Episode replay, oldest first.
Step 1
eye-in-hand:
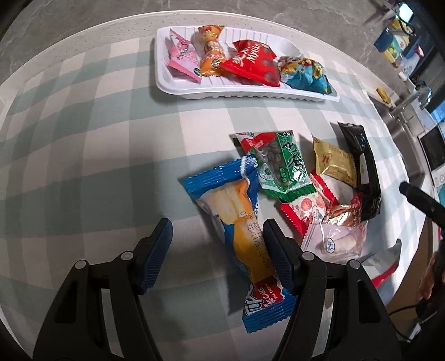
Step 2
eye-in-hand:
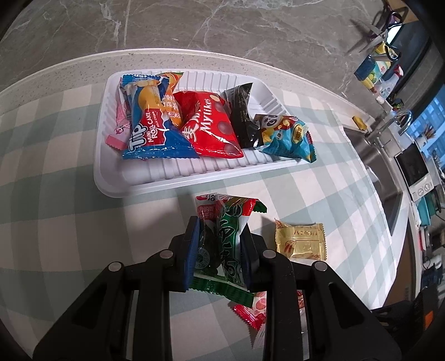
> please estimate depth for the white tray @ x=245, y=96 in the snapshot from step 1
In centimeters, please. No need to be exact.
20 centimeters
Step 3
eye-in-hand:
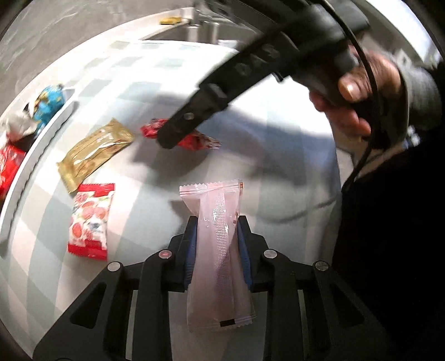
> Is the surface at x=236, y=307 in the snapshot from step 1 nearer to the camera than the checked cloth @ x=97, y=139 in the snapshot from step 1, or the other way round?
the surface at x=236, y=307 in the snapshot from step 1
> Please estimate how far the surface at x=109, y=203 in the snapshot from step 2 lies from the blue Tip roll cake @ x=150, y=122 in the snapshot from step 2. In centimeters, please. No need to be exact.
9 centimeters
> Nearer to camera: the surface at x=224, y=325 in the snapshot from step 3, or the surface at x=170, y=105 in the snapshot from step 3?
the surface at x=224, y=325 in the snapshot from step 3
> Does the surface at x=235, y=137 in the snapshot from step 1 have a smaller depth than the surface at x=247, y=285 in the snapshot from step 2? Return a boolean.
false
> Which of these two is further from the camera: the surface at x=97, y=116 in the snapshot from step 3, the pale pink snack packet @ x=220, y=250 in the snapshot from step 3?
the surface at x=97, y=116 in the snapshot from step 3
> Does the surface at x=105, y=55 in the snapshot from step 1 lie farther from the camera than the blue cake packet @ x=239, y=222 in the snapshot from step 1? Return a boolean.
true
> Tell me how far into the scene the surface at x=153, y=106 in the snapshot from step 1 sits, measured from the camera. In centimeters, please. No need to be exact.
18 centimeters
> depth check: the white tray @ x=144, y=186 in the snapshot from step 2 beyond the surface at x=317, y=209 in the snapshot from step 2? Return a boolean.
false
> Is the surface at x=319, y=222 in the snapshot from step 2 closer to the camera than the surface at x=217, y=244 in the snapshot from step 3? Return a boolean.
false
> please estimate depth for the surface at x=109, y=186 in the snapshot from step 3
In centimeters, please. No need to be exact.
15 centimeters
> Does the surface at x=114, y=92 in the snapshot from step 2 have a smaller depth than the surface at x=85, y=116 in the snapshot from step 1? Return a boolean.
false
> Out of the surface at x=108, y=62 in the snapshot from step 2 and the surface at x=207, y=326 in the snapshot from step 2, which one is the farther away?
the surface at x=108, y=62 in the snapshot from step 2
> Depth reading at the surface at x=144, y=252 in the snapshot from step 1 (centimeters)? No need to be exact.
8 centimeters
